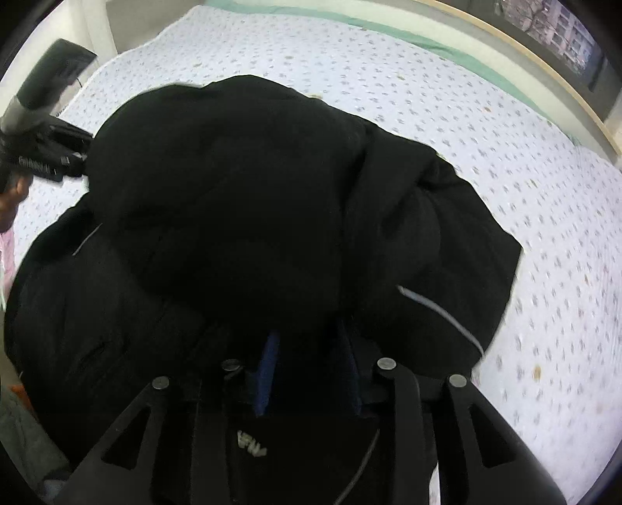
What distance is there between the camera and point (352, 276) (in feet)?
0.384

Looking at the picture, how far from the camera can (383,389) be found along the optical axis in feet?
0.220

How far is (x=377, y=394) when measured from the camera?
0.212 ft

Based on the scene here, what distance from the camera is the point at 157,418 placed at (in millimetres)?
45

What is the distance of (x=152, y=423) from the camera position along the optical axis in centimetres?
4.2

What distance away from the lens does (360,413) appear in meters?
0.060

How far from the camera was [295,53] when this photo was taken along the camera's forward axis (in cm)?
34.8

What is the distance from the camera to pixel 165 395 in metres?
0.055
